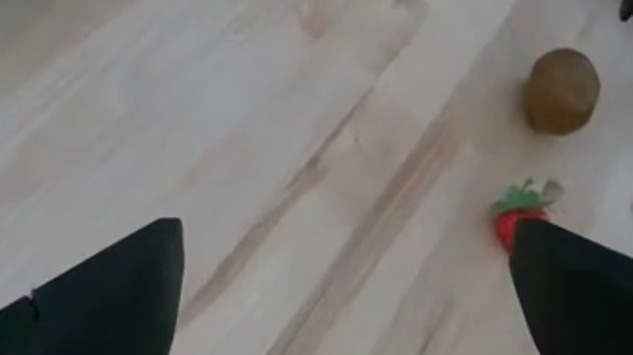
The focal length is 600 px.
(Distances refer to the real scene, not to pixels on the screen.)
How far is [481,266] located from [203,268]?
0.180m

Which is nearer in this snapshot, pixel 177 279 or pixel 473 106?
pixel 177 279

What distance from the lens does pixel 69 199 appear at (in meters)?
0.296

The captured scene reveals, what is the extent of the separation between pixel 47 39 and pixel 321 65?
0.165 meters

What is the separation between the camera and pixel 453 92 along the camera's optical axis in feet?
1.416

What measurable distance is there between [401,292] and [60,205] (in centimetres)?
19.4

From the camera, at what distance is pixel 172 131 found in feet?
1.087

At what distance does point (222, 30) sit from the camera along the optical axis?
0.367 m

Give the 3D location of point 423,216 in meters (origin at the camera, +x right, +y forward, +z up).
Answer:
(0.067, 0.383, -0.024)

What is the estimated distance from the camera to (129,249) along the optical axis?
0.091 metres

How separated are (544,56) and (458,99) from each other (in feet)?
0.244

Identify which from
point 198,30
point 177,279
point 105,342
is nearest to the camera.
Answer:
point 105,342

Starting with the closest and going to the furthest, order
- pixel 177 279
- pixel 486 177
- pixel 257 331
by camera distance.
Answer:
1. pixel 177 279
2. pixel 257 331
3. pixel 486 177

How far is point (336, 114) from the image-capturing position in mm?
382

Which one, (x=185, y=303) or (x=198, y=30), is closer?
(x=185, y=303)

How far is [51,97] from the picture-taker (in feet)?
1.014

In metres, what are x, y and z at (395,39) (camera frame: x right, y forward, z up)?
(0.056, 0.425, 0.098)

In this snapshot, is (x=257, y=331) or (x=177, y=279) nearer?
(x=177, y=279)

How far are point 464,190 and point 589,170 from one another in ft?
0.409

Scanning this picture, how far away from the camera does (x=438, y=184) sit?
0.397 metres

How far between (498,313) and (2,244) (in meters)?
0.284

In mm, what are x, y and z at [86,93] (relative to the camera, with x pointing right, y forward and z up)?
(-124, 317, 45)

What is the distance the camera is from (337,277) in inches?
13.54
